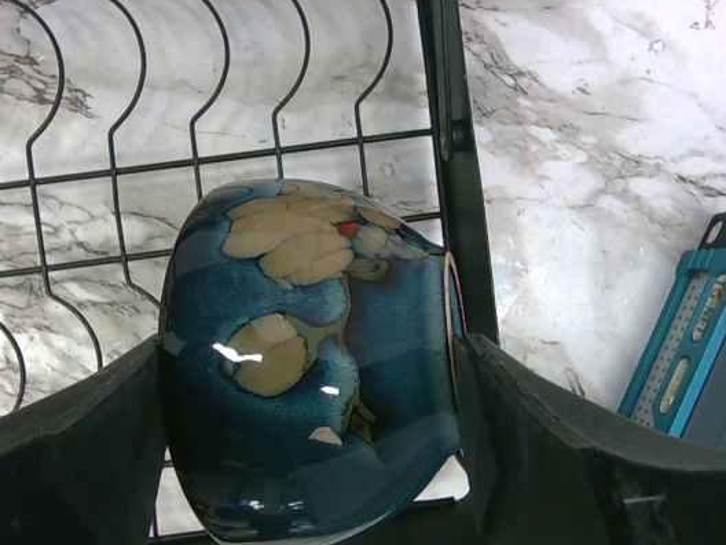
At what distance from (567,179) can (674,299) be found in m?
0.076

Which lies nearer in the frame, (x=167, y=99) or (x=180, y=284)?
(x=180, y=284)

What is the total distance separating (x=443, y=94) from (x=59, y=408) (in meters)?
0.163

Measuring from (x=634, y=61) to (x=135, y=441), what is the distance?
0.911 ft

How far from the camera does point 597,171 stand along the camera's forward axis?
262 millimetres

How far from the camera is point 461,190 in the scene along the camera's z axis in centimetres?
20.1

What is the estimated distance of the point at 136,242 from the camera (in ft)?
0.820

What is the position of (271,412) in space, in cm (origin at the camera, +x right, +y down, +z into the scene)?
(-2.0, 3.0, 11.4)

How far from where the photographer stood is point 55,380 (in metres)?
0.249

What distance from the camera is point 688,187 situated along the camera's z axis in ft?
0.867

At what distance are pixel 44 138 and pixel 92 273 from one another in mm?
67

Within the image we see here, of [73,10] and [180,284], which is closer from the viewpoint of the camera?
[180,284]

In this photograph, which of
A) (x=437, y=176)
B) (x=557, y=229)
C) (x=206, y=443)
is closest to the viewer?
(x=206, y=443)

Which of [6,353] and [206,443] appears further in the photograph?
[6,353]

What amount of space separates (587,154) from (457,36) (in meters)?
0.108

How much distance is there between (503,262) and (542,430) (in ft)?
0.605

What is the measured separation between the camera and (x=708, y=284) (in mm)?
237

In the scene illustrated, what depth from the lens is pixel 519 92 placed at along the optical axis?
259mm

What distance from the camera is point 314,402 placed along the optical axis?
116 millimetres

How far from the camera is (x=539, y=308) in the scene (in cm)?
26.1

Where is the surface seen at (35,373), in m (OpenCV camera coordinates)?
(-0.156, 0.048, 0.248)

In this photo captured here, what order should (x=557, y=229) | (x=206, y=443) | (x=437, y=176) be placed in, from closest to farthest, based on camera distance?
(x=206, y=443)
(x=437, y=176)
(x=557, y=229)

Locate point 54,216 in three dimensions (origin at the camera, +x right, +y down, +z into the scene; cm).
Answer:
(-14.6, -2.6, 24.8)
